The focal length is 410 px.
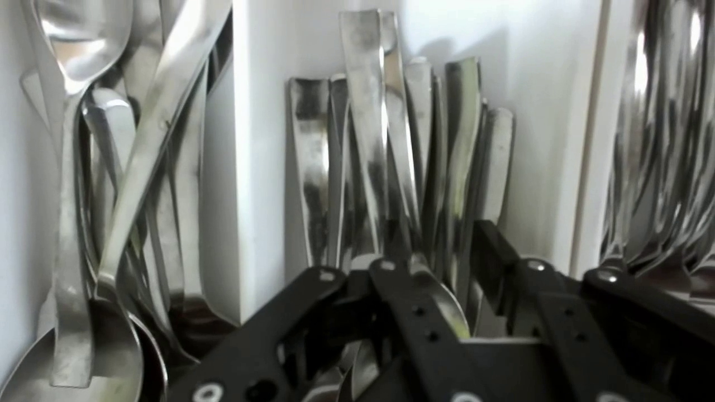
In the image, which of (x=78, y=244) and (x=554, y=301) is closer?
(x=554, y=301)

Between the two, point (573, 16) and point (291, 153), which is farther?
point (291, 153)

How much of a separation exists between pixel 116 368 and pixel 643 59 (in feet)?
0.867

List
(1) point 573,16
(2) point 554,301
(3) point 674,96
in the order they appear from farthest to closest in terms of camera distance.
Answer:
(3) point 674,96, (1) point 573,16, (2) point 554,301

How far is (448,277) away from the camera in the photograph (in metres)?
0.188

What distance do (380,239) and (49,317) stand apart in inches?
6.40

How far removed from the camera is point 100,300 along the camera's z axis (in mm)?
182

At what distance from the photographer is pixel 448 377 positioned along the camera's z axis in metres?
0.074

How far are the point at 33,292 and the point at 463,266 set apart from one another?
0.204 meters

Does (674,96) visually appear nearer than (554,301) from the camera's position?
No

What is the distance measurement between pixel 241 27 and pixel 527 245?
0.458ft

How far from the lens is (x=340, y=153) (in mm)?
180

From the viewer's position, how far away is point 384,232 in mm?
162

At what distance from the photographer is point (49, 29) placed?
0.165 m

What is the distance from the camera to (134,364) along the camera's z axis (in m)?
0.183

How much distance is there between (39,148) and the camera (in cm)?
18.9

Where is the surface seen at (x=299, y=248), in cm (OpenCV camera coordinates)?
(-2.8, 2.2, 19.2)

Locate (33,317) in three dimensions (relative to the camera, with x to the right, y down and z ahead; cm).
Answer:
(-15.6, 5.5, 19.6)

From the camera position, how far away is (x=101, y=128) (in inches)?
6.89

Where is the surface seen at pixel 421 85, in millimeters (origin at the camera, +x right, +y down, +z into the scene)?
(27, -51, 179)

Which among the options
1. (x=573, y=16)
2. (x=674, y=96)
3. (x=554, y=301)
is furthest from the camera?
(x=674, y=96)

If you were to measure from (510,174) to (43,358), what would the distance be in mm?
225

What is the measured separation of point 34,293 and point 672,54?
11.92 inches
